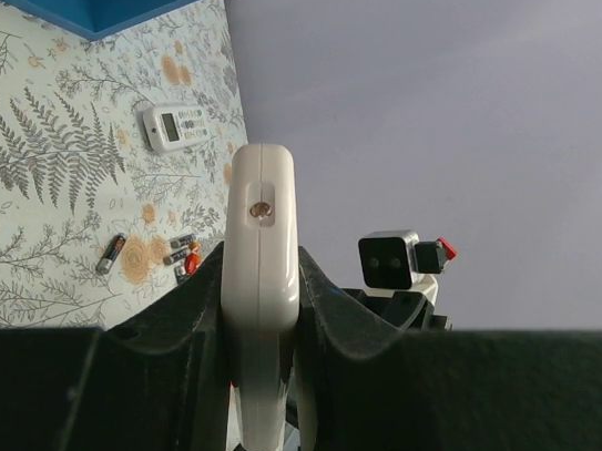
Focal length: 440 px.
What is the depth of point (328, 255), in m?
0.773
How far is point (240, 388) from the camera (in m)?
0.107
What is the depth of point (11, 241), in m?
0.286
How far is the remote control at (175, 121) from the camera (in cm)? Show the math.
Actual span ≈ 4.8 cm
Opposite edges: (171, 105), (181, 147)
Apparent span = sqrt((181 - 171)^2 + (147 - 105)^2) = 43 px
Depth = focal length * actual span / apparent span = 440 * 4.8 / 43 = 49.1 cm
